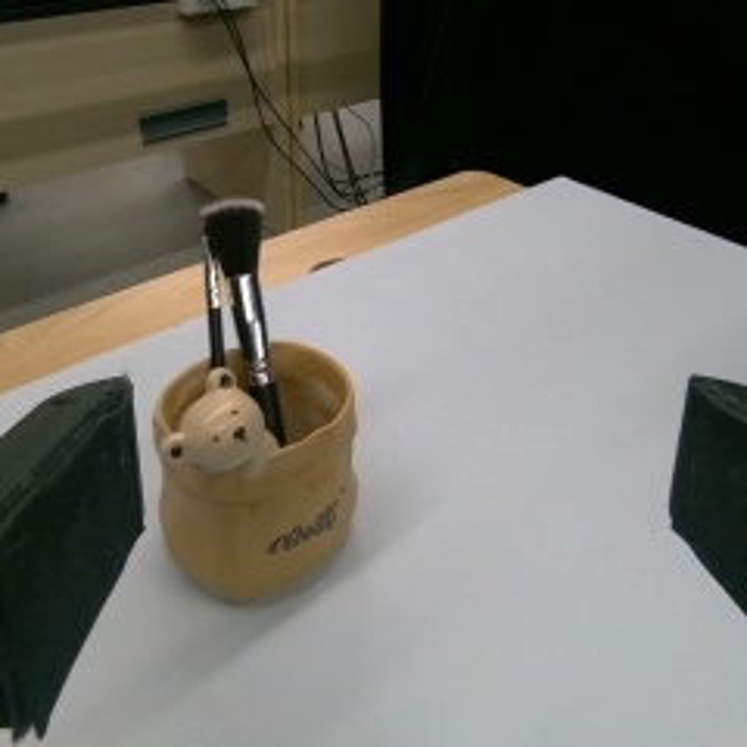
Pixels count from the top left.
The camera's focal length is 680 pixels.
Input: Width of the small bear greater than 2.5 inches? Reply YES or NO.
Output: NO
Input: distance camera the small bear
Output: The range from the camera to the small bear is 8.4 inches.
